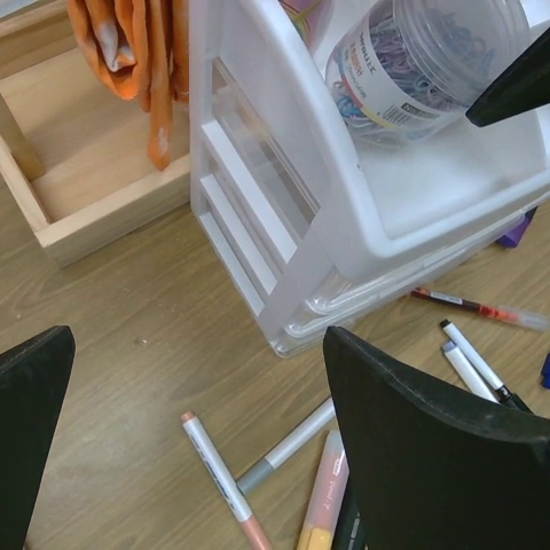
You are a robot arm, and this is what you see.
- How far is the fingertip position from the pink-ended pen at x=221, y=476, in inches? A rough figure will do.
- The fingertips are 10 in from the pink-ended pen at x=221, y=476.
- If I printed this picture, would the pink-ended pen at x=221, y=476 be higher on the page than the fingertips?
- No.
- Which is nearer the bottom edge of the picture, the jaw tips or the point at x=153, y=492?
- The point at x=153, y=492 is nearer the bottom of the picture than the jaw tips.
